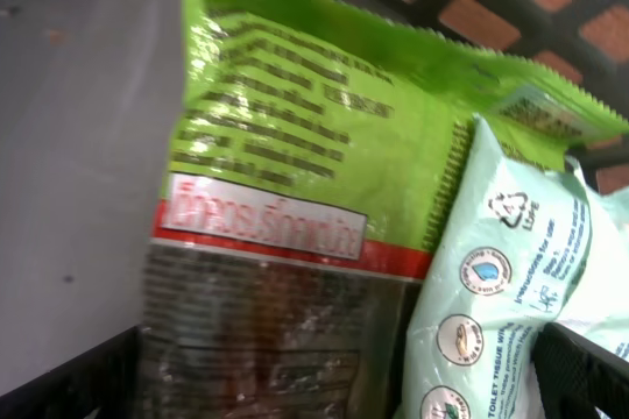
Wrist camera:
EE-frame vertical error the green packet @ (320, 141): up 50 mm
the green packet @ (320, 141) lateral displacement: left 5 mm
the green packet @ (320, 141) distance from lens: 80 mm
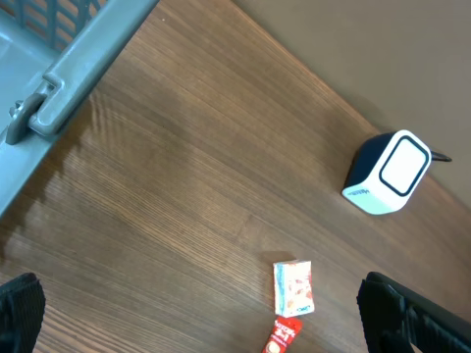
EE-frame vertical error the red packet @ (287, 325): down 314 mm
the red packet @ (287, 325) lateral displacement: right 120 mm
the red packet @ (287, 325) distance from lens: 450 mm
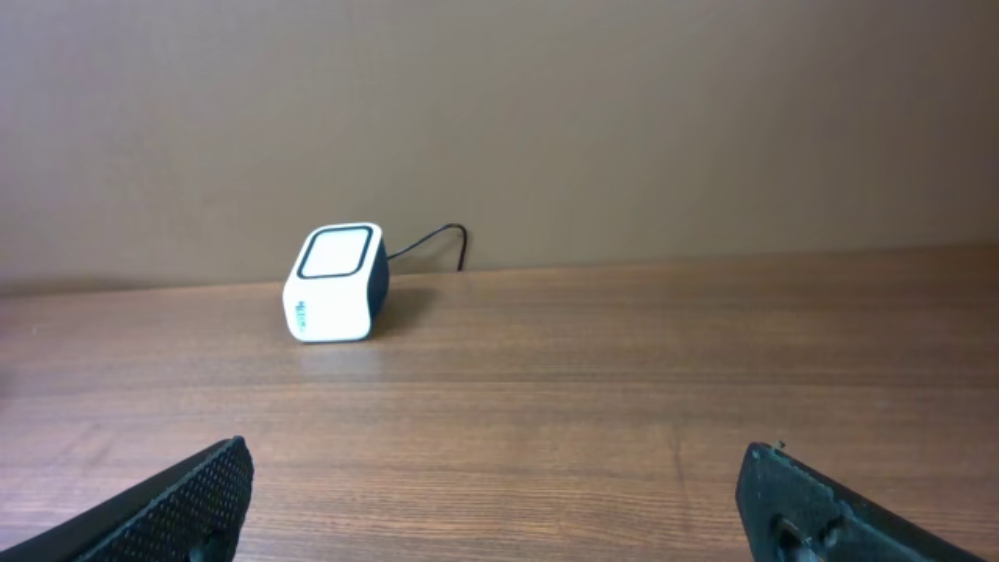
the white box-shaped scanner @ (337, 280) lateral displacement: left 158 mm
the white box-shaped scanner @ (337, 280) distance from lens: 501 mm
